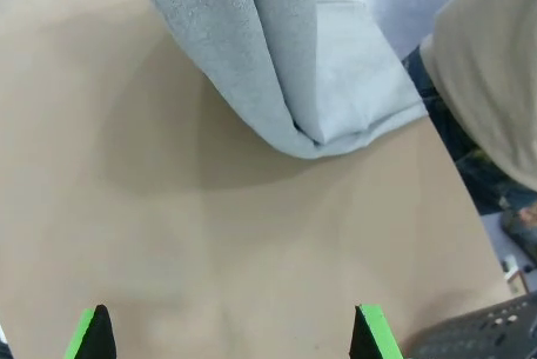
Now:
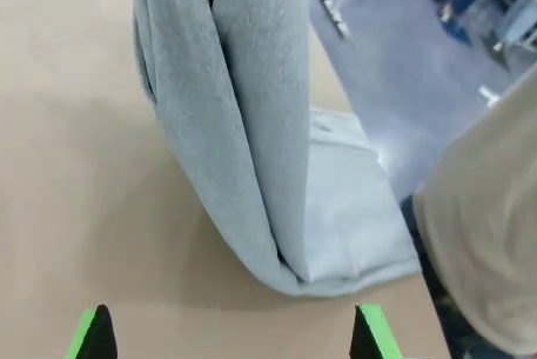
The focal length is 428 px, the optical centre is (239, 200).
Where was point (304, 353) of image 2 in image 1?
[331, 215]
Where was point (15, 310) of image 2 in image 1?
[42, 245]
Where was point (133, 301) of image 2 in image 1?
[154, 202]
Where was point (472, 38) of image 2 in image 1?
out of view
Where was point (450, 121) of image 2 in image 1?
out of view
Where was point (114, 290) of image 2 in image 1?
[133, 196]
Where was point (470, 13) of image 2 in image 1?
out of view
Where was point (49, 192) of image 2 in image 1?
[43, 118]
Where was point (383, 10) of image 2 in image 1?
out of view
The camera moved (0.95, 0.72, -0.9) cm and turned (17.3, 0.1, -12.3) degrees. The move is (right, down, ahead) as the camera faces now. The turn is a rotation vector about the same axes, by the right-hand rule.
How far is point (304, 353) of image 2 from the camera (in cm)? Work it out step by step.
Match in image 1: (331, 215)
Lens distortion: too large to triangulate
Depth by eye: about 46.3 cm
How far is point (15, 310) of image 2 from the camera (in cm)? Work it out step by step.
Match in image 1: (42, 245)
Lens distortion: too large to triangulate
Depth by eye: about 38.6 cm
